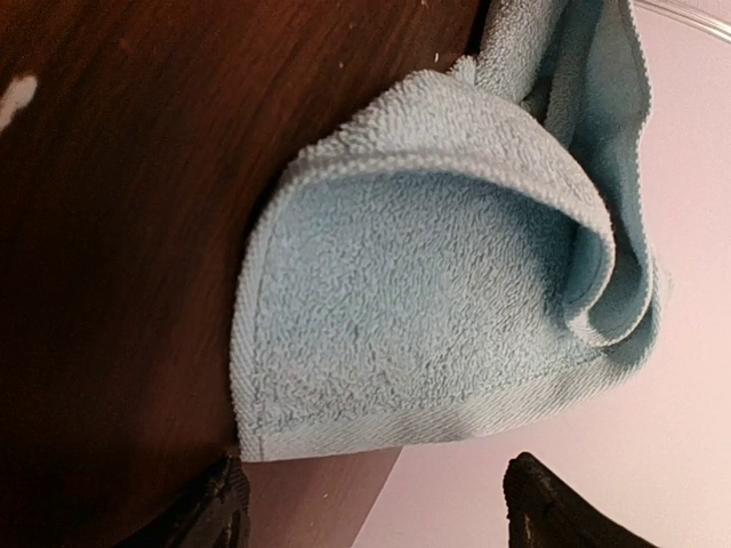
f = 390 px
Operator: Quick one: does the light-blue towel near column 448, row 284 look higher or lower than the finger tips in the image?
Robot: The light-blue towel near column 448, row 284 is higher in the image.
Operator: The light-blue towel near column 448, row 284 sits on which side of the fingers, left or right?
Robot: Right, as far as I can tell.
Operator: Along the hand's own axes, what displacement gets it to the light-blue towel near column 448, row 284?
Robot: Move the gripper 2.0 centimetres right, 4.0 centimetres up and 3.6 centimetres forward.
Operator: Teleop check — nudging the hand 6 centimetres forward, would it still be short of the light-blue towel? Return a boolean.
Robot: False
